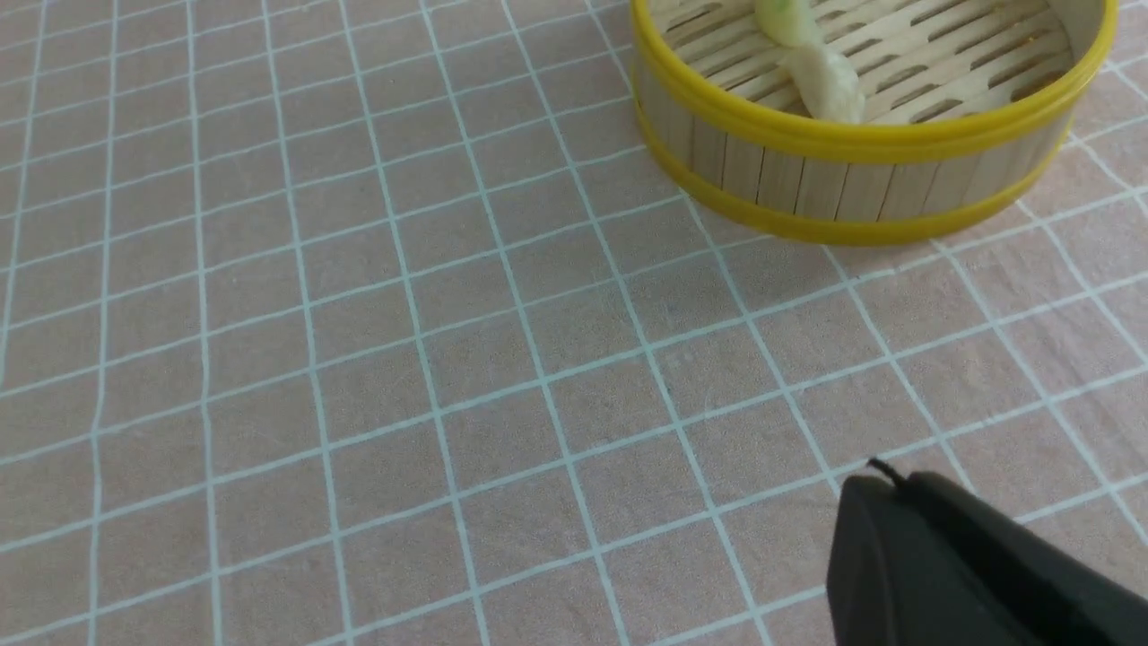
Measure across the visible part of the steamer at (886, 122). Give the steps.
True size ≈ 19.3 cm
Edges: (639, 122), (1071, 122)
Size in the image = 1071 − 639 = 432 px
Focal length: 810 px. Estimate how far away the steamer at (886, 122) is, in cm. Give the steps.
Distance = focal length × true size / size in the image = 810 × 19.3 / 432 = 36.2 cm
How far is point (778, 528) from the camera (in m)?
0.31
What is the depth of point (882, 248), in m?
0.38
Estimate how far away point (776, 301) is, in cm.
36.6
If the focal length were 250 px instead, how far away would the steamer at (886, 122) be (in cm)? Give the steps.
Distance = focal length × true size / size in the image = 250 × 19.3 / 432 = 11.2 cm
